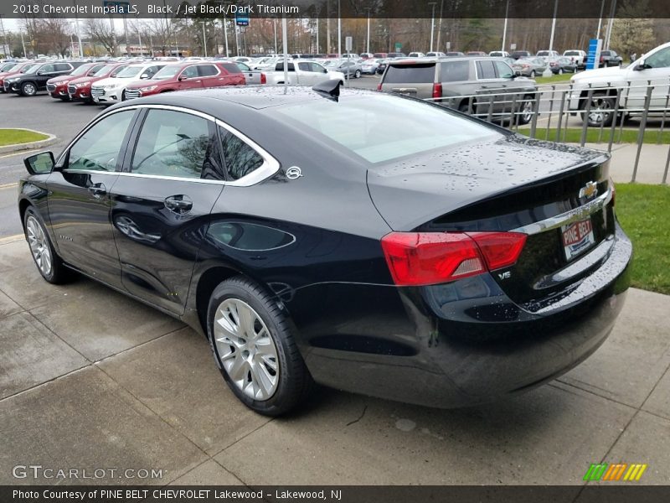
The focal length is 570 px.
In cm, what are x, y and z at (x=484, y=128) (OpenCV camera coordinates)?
(94, -77, 360)

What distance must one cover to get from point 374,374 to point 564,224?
3.46 ft

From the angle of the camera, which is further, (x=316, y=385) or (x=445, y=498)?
(x=316, y=385)

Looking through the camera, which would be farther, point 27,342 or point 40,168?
point 40,168

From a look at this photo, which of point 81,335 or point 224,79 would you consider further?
point 224,79

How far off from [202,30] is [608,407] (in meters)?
82.5

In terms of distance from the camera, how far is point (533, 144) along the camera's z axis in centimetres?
317

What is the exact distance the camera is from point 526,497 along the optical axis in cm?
241

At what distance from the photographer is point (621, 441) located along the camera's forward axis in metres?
2.73

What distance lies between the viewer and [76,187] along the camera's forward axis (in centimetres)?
413

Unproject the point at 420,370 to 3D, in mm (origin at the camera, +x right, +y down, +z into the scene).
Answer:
(346, 478, 2318)

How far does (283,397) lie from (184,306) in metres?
0.90

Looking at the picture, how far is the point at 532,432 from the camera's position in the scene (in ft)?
9.24

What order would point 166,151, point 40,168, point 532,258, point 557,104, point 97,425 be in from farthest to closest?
point 557,104 > point 40,168 > point 166,151 > point 97,425 > point 532,258

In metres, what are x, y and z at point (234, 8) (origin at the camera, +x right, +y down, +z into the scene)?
(-10.22, -24.54, 58.19)

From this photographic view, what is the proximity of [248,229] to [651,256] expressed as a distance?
3.69 meters

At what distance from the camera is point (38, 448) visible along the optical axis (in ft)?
9.34

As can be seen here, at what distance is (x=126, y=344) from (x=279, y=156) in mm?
1880

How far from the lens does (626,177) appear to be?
25.7 ft

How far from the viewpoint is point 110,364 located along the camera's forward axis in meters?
3.64

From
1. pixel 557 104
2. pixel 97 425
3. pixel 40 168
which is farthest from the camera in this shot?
pixel 557 104

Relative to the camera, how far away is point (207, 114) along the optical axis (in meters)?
3.30

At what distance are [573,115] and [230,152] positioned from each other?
15.2 m
